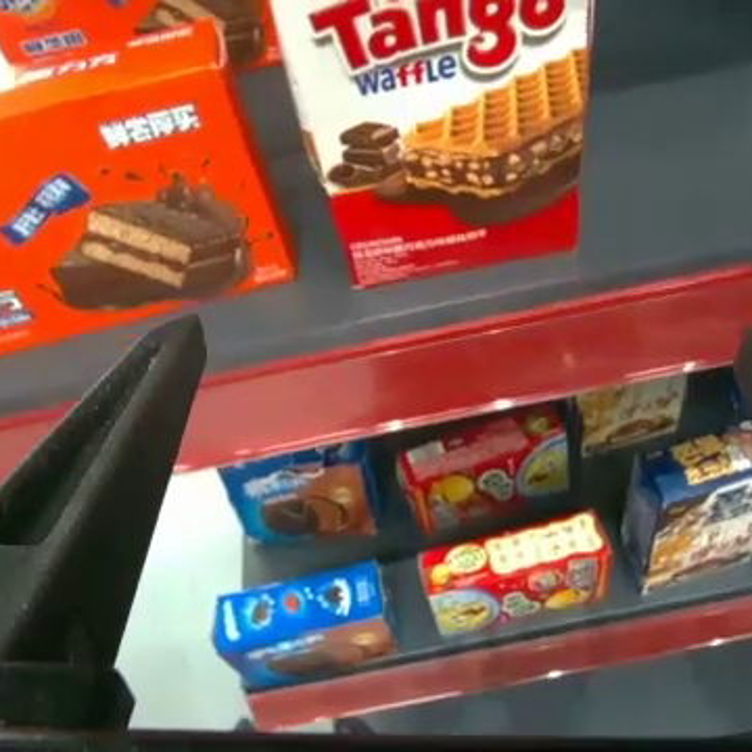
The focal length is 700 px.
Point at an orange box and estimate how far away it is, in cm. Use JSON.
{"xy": [30, 193], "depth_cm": 24.7}
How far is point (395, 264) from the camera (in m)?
0.28
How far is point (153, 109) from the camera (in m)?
0.23
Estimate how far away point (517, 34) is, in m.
0.22
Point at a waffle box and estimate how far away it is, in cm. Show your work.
Position in the image: (443, 122)
Edges: (306, 143), (583, 143)
Size in the image = 583 − 306 = 277 px
Physical size ≈ 10.0 cm
Distance = focal length × physical size / size in the image = 700 × 10.0 / 277 = 25.3 cm
